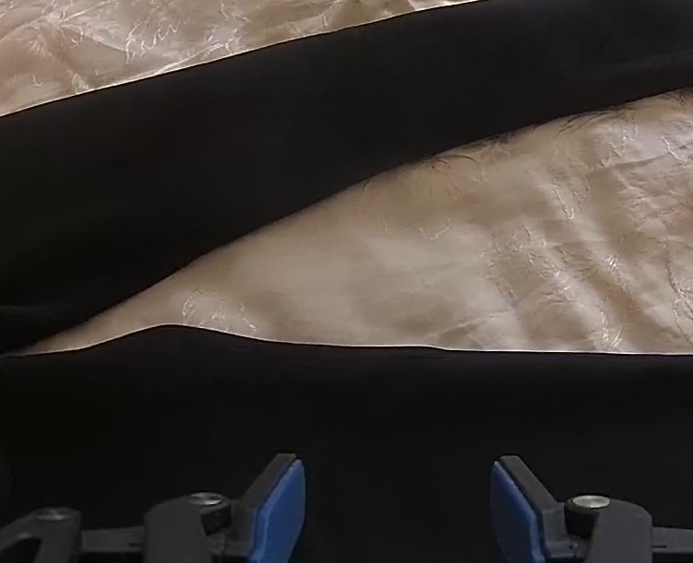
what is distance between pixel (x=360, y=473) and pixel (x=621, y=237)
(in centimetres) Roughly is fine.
16
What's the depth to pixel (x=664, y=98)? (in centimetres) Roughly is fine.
33
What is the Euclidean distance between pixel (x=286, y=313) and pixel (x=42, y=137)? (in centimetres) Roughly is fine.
19
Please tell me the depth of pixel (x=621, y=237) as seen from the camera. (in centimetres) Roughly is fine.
30
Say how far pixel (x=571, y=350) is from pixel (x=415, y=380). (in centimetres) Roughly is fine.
7
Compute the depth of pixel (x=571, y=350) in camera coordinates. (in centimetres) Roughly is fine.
29
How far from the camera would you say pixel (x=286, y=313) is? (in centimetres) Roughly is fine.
32
